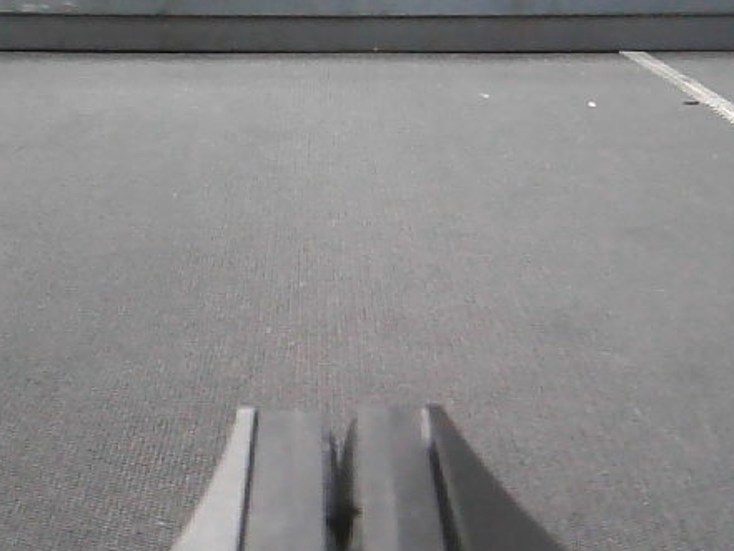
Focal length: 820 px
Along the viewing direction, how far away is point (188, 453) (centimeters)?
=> About 33.2 centimeters
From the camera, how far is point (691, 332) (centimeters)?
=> About 41.1 centimeters
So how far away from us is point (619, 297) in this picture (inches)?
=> About 17.5 inches
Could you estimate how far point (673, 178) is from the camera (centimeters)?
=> About 59.4 centimeters
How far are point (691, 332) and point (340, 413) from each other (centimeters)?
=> About 17.8 centimeters
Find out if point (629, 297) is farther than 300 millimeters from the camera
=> Yes
